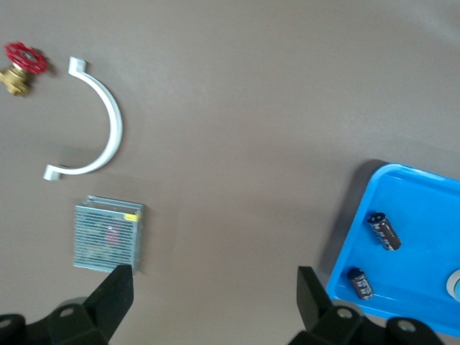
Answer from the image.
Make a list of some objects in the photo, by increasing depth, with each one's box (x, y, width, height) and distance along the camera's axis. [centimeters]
1. brass valve: [0, 42, 47, 54]; 39.3 cm
2. white curved handle: [43, 57, 79, 123]; 41.2 cm
3. black battery: [367, 213, 35, 38]; 44.8 cm
4. metal power supply: [73, 196, 71, 76]; 45.1 cm
5. black battery: [347, 267, 27, 33]; 47.3 cm
6. blue plastic tray: [326, 164, 134, 172]; 47.5 cm

